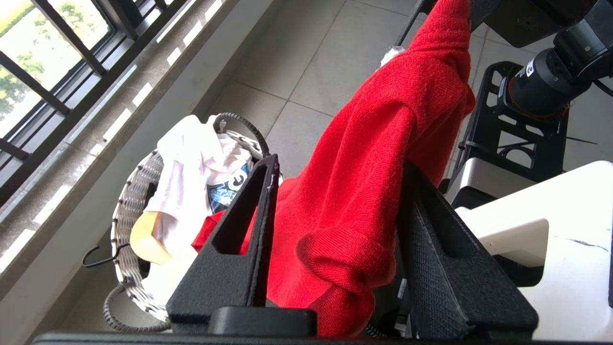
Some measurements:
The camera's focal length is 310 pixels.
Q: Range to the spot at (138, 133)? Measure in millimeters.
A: about 822mm
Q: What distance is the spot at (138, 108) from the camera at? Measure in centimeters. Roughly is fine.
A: about 79cm
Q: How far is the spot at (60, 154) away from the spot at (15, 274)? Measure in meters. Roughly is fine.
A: about 0.27m
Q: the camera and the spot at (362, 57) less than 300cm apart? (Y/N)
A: Y
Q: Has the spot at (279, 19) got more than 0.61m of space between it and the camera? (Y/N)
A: Y
